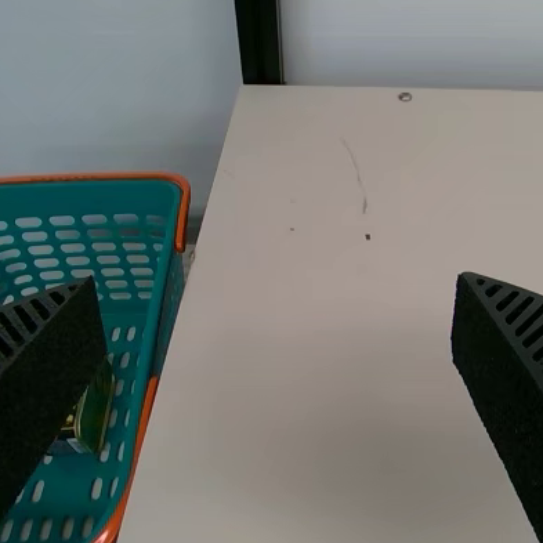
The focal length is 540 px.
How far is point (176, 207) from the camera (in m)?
0.48
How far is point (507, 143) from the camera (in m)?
0.49
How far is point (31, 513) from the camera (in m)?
0.50
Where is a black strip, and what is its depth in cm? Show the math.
Position in the image: (252, 46)
Opposite edges: (237, 23), (278, 20)
Size in the image = √((278 − 237)² + (23 − 20)²) = 41 px
True size ≈ 4.0 cm
Distance = focal length × true size / size in the image = 540 × 4.0 / 41 = 52.7 cm
